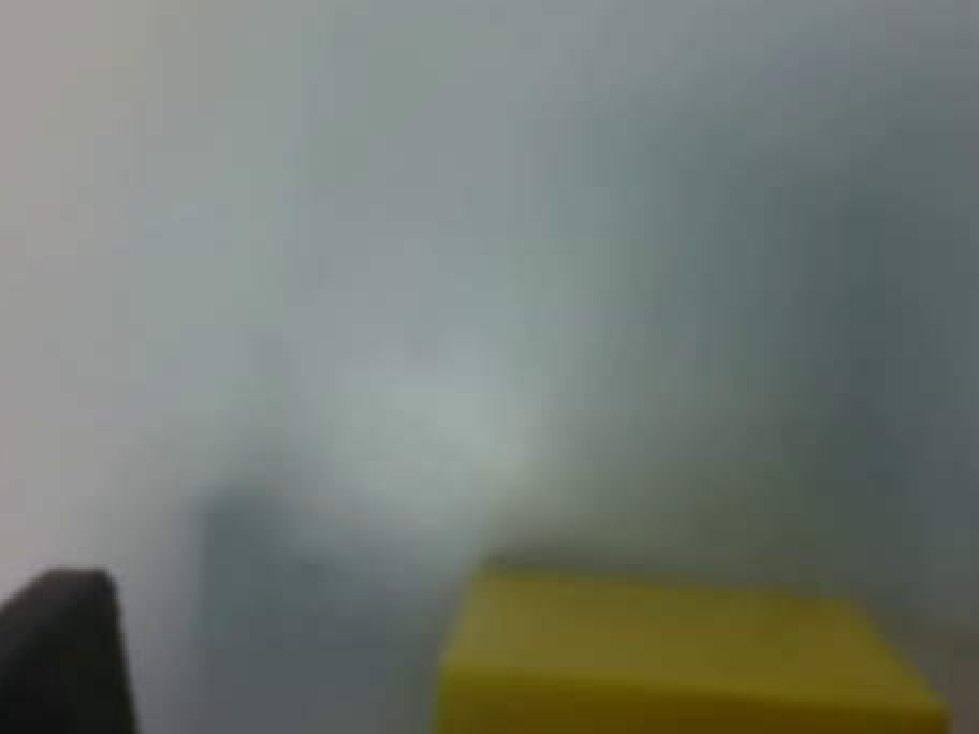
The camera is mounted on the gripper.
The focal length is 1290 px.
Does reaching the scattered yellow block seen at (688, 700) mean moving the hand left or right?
right
